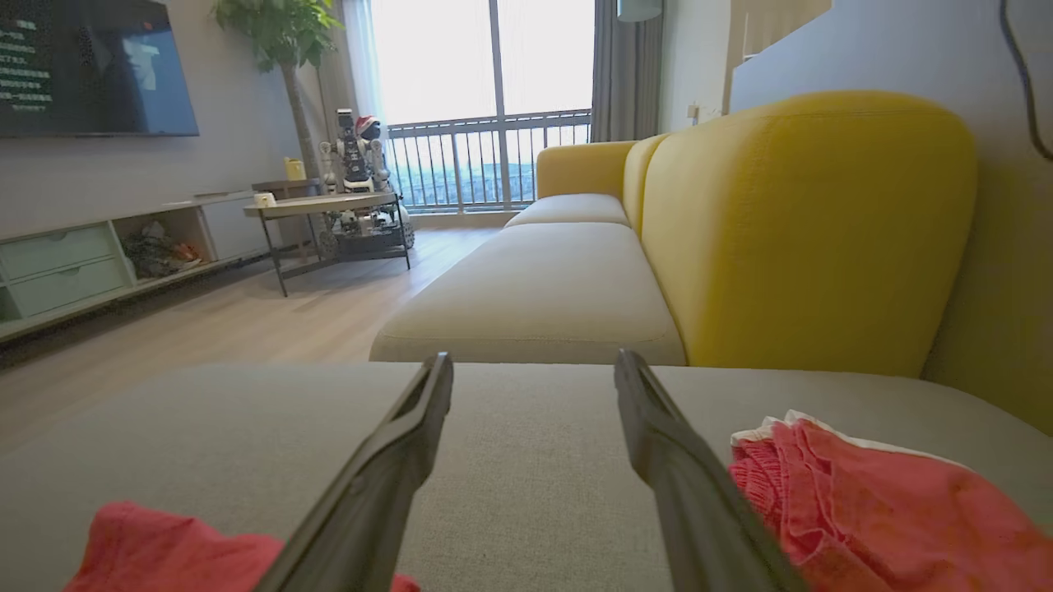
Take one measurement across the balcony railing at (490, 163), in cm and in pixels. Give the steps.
True span ≈ 83.1 cm
Edge pixels: (486, 118), (494, 209)
Span in pixels = √((494 − 486)² + (209 − 118)²) = 91 px
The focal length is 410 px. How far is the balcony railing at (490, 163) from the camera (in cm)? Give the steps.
Depth = focal length × true span ÷ span in pixels = 410 × 83.1 ÷ 91 = 374.4 cm
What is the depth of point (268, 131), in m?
3.036
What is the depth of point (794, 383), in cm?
45.0
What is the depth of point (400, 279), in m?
2.320
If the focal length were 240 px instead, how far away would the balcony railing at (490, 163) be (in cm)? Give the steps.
Depth = focal length × true span ÷ span in pixels = 240 × 83.1 ÷ 91 = 219.2 cm
